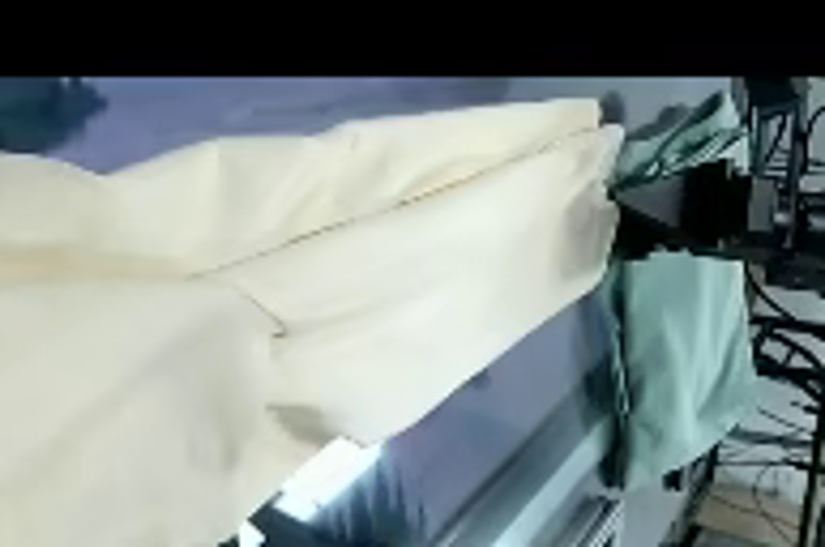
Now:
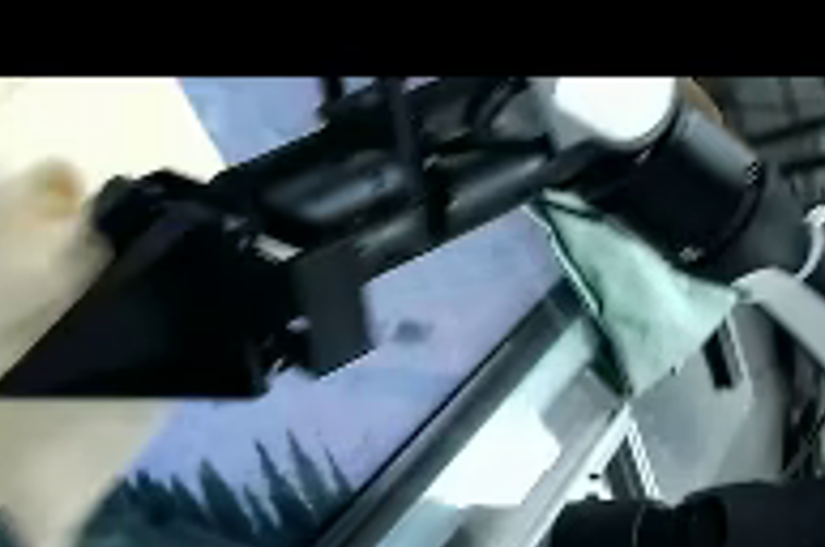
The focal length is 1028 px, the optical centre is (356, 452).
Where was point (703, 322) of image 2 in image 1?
[703, 444]
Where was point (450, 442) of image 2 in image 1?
[497, 519]
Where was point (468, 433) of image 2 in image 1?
[511, 512]
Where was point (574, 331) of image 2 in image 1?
[601, 427]
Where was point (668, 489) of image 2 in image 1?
out of view
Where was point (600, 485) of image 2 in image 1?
out of view
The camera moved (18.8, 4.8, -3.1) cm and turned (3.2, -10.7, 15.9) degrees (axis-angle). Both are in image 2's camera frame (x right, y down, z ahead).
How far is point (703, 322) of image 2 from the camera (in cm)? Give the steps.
In image 1: (703, 444)
Lens distortion: small
With the camera's turn undone = (703, 444) rotated by (-3.2, 10.7, -15.9) degrees = (922, 372)
Parallax in x = 922 - 703 = 219 px
Pixels from centre = 922 - 356 = 566 px
Depth = (focal length * move right - pixels from centre * move ahead) / parallax = (1028 * 18.8 - 566 * (-3.1)) / 219 = (19326.4 - (-1754.6)) / 219 = 21081 / 219 = 96.3 cm
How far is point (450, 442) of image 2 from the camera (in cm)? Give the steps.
In image 1: (497, 519)
Lens distortion: small
With the camera's turn undone = (497, 519) rotated by (-3.2, 10.7, -15.9) degrees = (721, 510)
Parallax in x = 721 - 450 = 271 px
Pixels from centre = 721 - 356 = 365 px
Depth = (focal length * move right - pixels from centre * move ahead) / parallax = (1028 * 18.8 - 365 * (-3.1)) / 271 = (19326.4 - (-1131.5)) / 271 = 20457.9 / 271 = 75.5 cm
